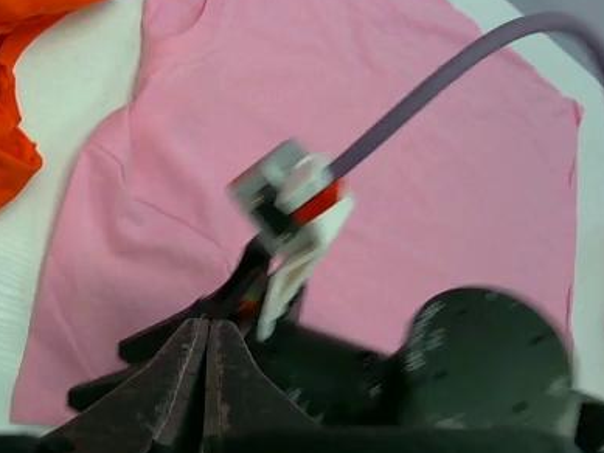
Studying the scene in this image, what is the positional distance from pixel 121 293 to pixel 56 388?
3.05 inches

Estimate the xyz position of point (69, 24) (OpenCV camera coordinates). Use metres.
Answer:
(-0.172, -0.150, 0.440)

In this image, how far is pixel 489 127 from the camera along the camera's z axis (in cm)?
73.6

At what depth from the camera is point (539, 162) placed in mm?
785

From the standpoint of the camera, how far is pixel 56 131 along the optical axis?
0.414 m

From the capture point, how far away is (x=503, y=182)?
728mm

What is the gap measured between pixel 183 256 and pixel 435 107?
0.361 meters

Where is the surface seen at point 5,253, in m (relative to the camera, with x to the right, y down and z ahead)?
(-0.191, 0.017, 0.372)

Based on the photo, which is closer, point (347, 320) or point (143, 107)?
point (143, 107)

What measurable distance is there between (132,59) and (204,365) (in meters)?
0.406

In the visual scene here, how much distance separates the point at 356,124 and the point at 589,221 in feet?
1.333

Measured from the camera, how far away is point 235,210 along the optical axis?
0.486 metres

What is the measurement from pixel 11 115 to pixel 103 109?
0.078 metres

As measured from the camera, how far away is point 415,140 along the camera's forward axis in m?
0.648

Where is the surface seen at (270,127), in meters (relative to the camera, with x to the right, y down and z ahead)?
(-0.028, -0.084, 0.530)

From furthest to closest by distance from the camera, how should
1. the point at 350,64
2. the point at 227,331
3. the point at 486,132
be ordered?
the point at 486,132 → the point at 350,64 → the point at 227,331

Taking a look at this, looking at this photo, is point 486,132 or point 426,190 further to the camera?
point 486,132

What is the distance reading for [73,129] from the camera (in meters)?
0.423

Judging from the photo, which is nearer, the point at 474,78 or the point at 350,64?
the point at 350,64

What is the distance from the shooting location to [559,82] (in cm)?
87.1

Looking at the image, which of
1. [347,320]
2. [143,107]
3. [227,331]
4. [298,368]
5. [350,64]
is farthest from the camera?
[350,64]

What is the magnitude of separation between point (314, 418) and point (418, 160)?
427 millimetres

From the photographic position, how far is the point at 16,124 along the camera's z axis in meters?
0.376
